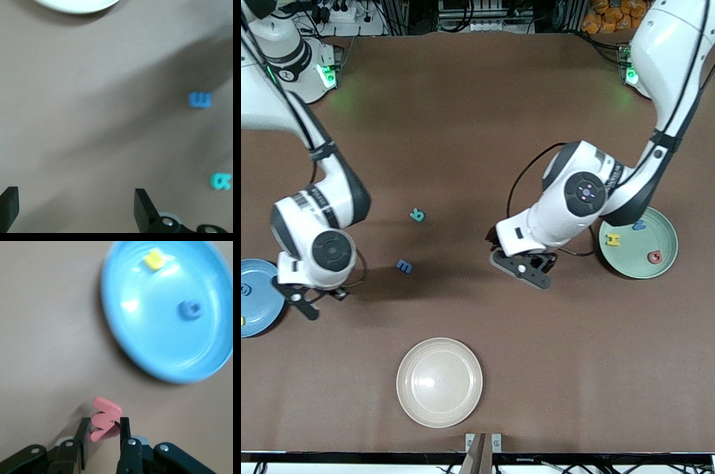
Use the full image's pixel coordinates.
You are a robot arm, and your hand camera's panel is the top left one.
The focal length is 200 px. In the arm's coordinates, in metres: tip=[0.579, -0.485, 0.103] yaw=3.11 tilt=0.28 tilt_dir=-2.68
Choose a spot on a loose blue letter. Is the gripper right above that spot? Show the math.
Loose blue letter: at (200, 99)
Spot straight below the gripper: (62, 173)
Error right in the picture ≈ 0.225 m
Error up in the picture ≈ 0.104 m
Picture right, in the arm's axes = (cos(yaw), sin(yaw)) = (cos(3.11), sin(3.11)) = (-1.000, 0.032)
Picture up, in the arm's axes = (-sin(yaw), cos(yaw)) = (-0.032, -1.000)
Move = error right * picture right + error up * picture up = 0.225 * (-1.000, 0.032) + 0.104 * (-0.032, -1.000) = (-0.228, -0.097) m
Target = tip + move = (0.579, -0.485) + (-0.228, -0.097) = (0.351, -0.582) m
Distance to move = sqrt((-0.228)^2 + (-0.097)^2) = 0.248 m
Lined up (within 0.02 m)? 0.248 >= 0.02, so no
